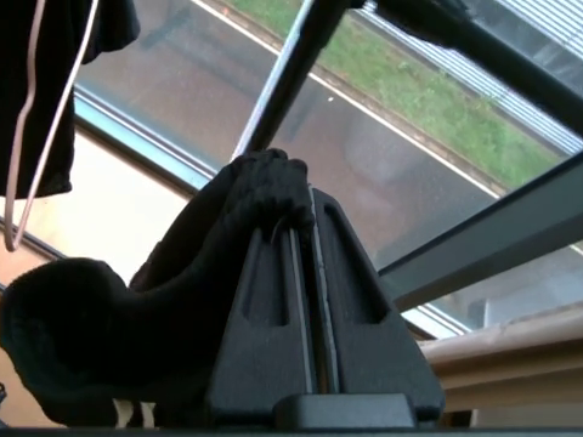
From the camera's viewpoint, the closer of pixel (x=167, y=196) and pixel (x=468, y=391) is pixel (x=468, y=391).
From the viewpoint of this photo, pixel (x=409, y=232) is 1.21m away.
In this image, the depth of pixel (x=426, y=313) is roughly 1.35m.
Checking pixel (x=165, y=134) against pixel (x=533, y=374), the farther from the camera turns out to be pixel (x=165, y=134).
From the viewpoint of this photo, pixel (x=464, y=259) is 0.95m away.
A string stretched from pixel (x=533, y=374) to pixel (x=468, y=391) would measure 0.22m.
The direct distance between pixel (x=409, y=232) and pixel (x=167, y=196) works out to 0.80m.
